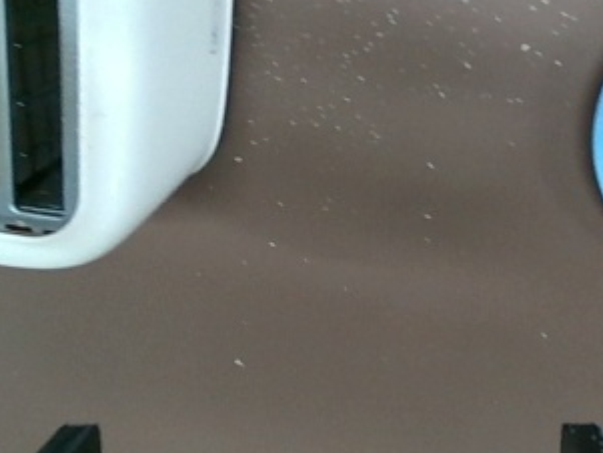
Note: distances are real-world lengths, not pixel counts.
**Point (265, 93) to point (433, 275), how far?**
Measured in 3D, the distance from point (265, 93) to point (433, 275) is 16.8 centimetres.

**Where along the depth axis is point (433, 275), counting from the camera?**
In camera coordinates, point (433, 275) has a depth of 53.0 centimetres.

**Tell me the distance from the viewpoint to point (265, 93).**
The picture puts point (265, 93) at a depth of 49.9 centimetres.

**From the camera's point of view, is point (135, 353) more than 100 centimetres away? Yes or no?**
no

